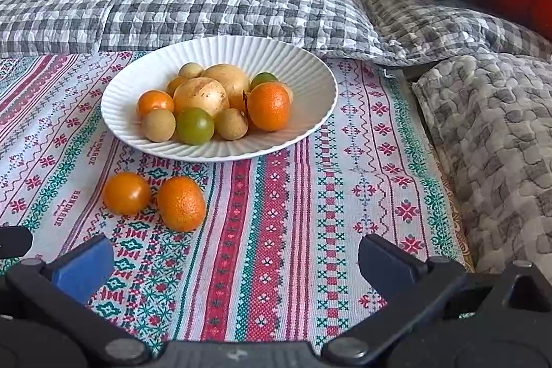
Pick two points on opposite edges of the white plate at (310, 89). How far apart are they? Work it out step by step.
Real size: about 20.8 cm
Edge pixels: (100, 113), (337, 85)
Apparent size = sqrt((337 - 100)^2 + (113 - 85)^2) = 239 px
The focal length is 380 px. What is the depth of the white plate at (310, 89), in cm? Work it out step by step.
Distance from the camera = focal length * real size / apparent size = 380 * 20.8 / 239 = 33.1 cm
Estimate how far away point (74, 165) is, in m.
0.321
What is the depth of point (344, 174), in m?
0.280
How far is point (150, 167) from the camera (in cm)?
30.9
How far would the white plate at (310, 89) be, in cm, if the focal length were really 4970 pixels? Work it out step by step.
Distance from the camera = focal length * real size / apparent size = 4970 * 20.8 / 239 = 432.5 cm
